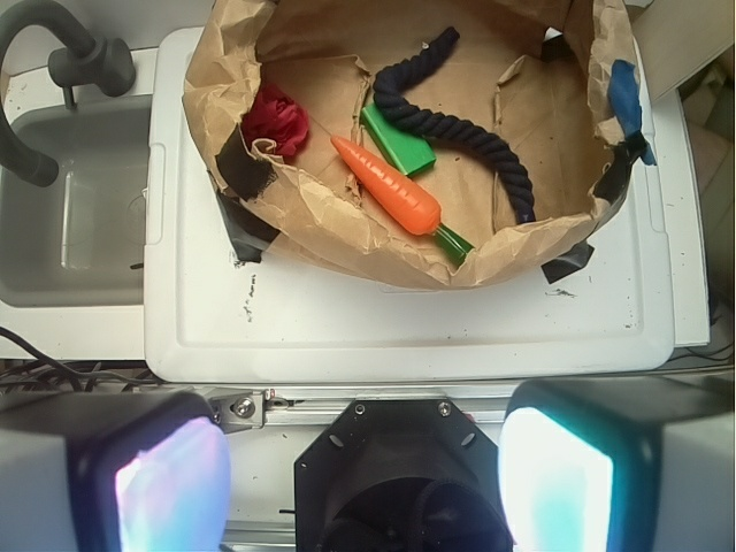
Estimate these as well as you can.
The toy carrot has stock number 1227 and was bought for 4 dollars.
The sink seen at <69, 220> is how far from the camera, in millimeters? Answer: 322 mm
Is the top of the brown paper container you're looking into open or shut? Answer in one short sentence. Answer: The top of the brown paper container is open.
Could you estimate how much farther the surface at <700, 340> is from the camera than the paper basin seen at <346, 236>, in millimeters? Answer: 100 mm
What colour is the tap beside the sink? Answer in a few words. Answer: Dark grey
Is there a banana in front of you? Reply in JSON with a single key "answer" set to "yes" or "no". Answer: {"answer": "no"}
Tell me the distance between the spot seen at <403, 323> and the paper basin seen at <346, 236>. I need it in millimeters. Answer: 129 mm
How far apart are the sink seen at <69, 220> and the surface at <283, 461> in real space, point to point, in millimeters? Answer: 279 mm
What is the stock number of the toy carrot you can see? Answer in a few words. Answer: 1227
